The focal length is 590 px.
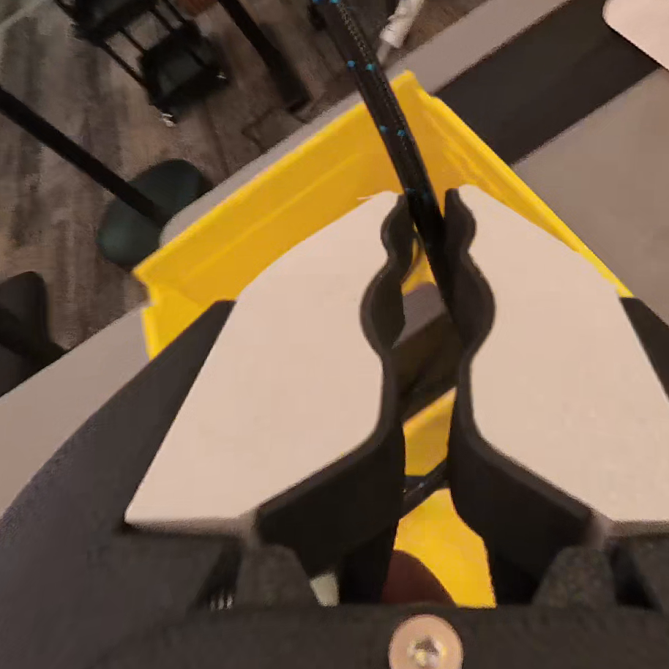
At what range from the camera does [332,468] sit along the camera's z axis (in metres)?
0.072

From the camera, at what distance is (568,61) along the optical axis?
16.05 inches

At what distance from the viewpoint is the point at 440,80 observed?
1.550ft

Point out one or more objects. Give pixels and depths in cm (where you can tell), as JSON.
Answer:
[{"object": "black braided HDMI cable", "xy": [336, 7]}, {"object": "yellow bin", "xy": [275, 228], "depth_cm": 38.9}]

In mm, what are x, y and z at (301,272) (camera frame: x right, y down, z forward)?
(-4, -12, 101)

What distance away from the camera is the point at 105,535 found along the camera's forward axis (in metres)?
0.070

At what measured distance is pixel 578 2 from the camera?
424 millimetres

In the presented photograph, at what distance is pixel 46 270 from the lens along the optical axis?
2.115 metres

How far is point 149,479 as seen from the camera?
7.5cm

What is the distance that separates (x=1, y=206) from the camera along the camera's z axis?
2495 mm
